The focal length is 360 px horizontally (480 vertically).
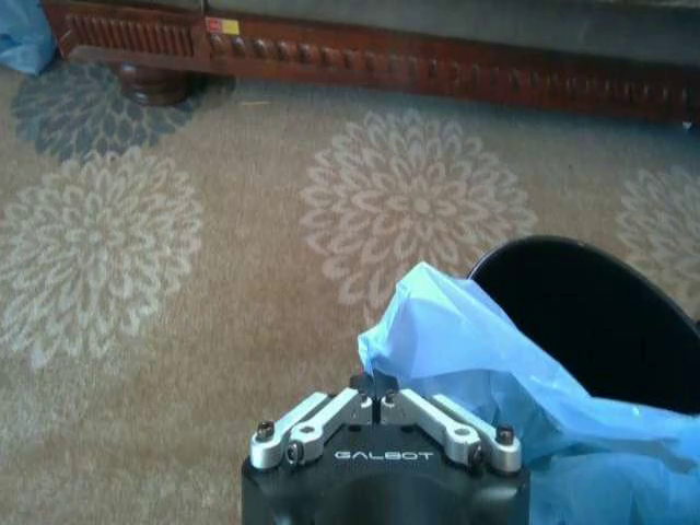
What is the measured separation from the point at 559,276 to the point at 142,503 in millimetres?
475

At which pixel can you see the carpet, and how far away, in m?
(165,283), 0.543 m

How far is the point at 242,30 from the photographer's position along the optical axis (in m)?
0.622

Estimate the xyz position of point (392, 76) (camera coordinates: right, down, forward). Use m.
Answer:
(0.067, -0.268, 0.674)

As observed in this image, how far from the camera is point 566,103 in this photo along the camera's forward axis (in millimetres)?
709

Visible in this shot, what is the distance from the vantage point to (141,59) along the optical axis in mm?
642

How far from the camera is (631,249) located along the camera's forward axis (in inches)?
26.44

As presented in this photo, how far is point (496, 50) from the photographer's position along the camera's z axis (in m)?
0.658

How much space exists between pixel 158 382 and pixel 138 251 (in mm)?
182

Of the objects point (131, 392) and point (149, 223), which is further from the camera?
point (149, 223)

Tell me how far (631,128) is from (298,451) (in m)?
1.044

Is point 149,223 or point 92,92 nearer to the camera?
point 149,223

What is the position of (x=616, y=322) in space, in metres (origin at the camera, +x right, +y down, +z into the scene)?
(0.230, 0.038, 0.314)

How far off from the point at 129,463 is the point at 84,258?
26.6 cm

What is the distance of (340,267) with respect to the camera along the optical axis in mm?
589

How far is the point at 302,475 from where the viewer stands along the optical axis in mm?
119

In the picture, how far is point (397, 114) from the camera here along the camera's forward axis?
2.613 ft
